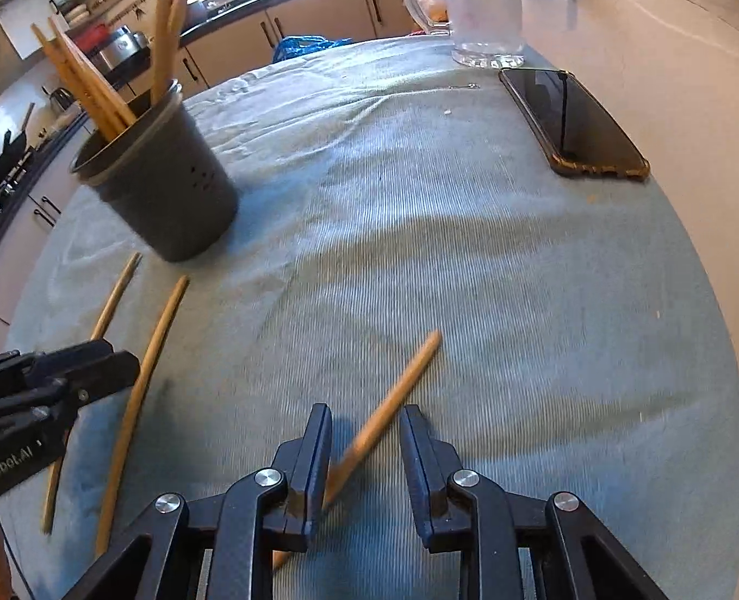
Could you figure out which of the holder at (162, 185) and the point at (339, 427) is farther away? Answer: The holder at (162, 185).
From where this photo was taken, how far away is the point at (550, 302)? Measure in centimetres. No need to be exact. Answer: About 14 cm.
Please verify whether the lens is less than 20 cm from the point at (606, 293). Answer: Yes.
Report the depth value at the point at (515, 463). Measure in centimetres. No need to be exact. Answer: About 11 cm.
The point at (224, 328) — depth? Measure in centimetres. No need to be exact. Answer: About 16 cm.
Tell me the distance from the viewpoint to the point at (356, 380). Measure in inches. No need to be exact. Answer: About 5 in.
